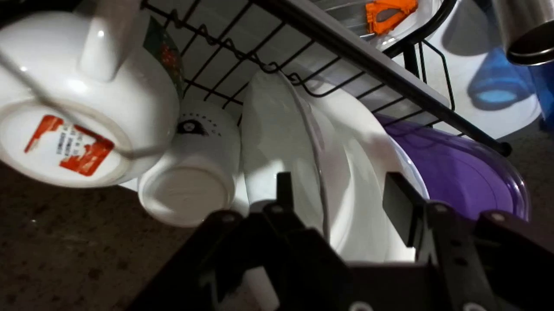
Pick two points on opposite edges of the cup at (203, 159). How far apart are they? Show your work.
True span ≈ 12.2 cm
Opposite edges: (165, 223), (230, 116)
Span in pixels = √((230 - 165)² + (223 - 116)²) = 125 px
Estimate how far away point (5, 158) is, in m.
0.178
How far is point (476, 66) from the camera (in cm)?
55.7
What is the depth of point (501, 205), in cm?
23.2
